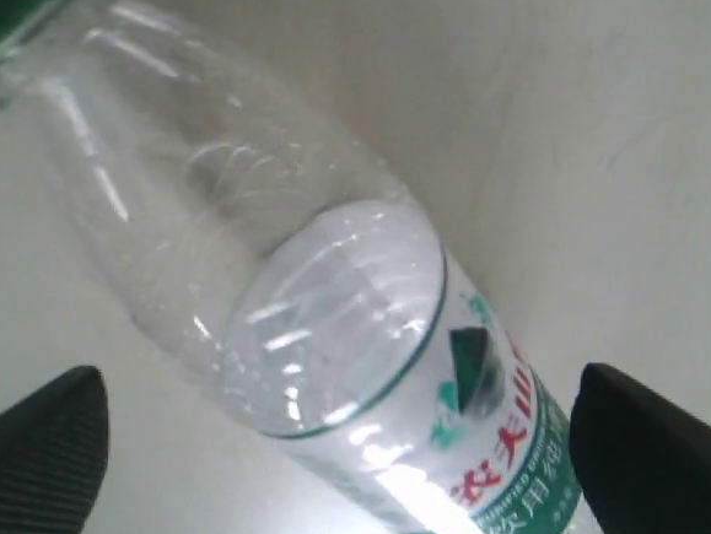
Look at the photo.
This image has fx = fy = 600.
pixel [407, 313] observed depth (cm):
12.6
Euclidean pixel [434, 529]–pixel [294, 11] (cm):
12.4
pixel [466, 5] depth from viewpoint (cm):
14.7
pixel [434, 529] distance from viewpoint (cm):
14.5
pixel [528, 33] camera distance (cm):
15.5
